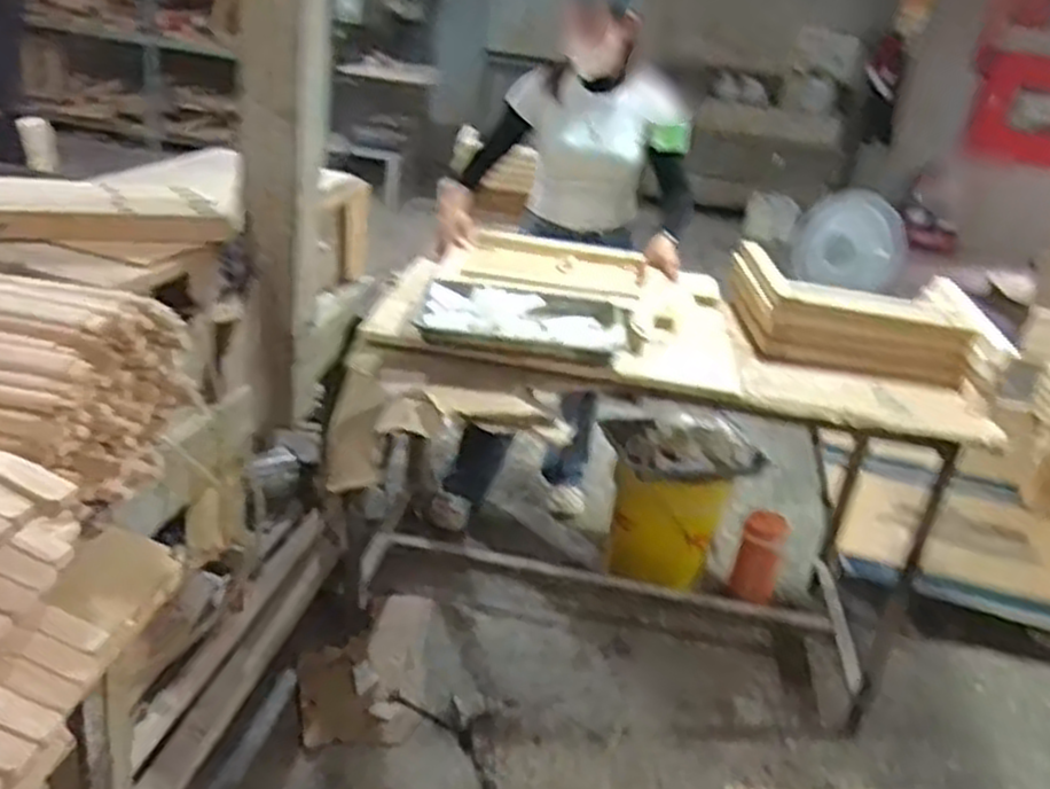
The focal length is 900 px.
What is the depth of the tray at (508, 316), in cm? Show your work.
Edges: (420, 308), (628, 336)
True size ~ 40.3 cm
Size in pixels = sqrt((628 - 420)**2 + (336 - 308)**2) = 210 px
Depth = focal length * true size / size in pixels = 900 * 40.3 / 210 = 172.7 cm
